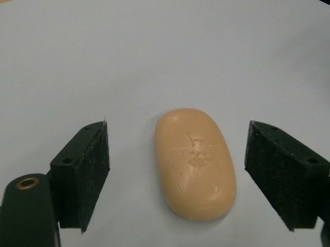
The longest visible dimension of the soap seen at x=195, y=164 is 8.9 centimeters.
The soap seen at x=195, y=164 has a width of 5.6 centimeters.
